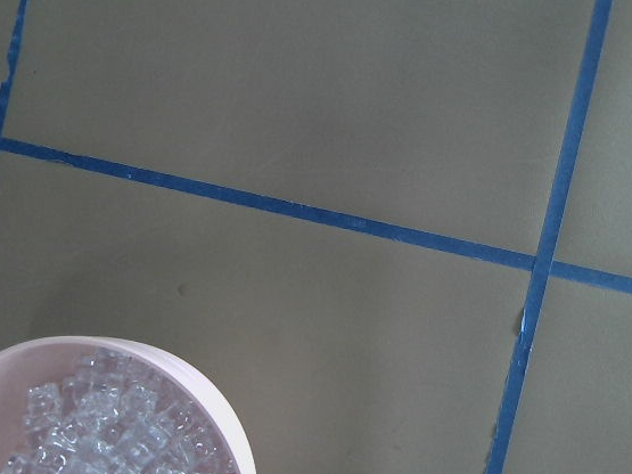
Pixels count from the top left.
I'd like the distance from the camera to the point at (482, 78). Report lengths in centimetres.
About 34.6cm from the camera.
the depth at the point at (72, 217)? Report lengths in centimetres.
Its depth is about 38.7cm.
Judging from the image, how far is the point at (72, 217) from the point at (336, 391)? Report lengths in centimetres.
Looks like 22.8cm.
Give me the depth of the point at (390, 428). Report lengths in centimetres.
About 35.5cm from the camera.
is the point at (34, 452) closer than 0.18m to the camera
No.
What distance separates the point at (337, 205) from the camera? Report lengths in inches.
It's roughly 14.2in from the lens.
